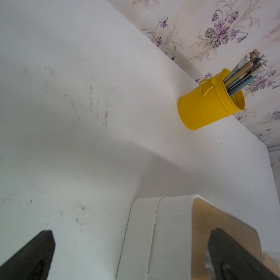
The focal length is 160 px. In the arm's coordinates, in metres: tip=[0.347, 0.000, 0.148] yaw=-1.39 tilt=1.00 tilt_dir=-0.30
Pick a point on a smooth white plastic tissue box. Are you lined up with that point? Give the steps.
Smooth white plastic tissue box: at (169, 240)
Where the gripper would land if it went straight down: (66, 223)
Gap right in the picture ≈ 0.088 m
Gap up in the picture ≈ -0.014 m
Picture right, in the arm's axes = (cos(yaw), sin(yaw)) = (cos(-1.39), sin(-1.39)) = (0.180, -0.984)
Picture up, in the arm's axes = (-sin(yaw), cos(yaw)) = (0.984, 0.180)
Move = gap right * picture right + gap up * picture up = 0.088 * (0.180, -0.984) + (-0.014) * (0.984, 0.180) = (0.002, -0.089) m
Target = tip + move = (0.347, 0.000) + (0.002, -0.089) = (0.349, -0.089) m
Distance to move = sqrt(0.002^2 + (-0.089)^2) = 0.089 m
Lined up (within 0.02 m)? 0.089 >= 0.02, so no
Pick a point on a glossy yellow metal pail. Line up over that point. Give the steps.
Glossy yellow metal pail: at (203, 108)
Where the gripper would land if it went straight down: (66, 223)
Gap right in the picture ≈ 0.248 m
Gap up in the picture ≈ 0.213 m
Picture right, in the arm's axes = (cos(yaw), sin(yaw)) = (cos(-1.39), sin(-1.39)) = (0.180, -0.984)
Picture up, in the arm's axes = (-sin(yaw), cos(yaw)) = (0.984, 0.180)
Move = gap right * picture right + gap up * picture up = 0.248 * (0.180, -0.984) + 0.213 * (0.984, 0.180) = (0.254, -0.206) m
Target = tip + move = (0.347, 0.000) + (0.254, -0.206) = (0.601, -0.206) m
Distance to move = sqrt(0.254^2 + (-0.206)^2) = 0.327 m
Lined up before the move (within 0.02 m)? 0.327 >= 0.02, so no
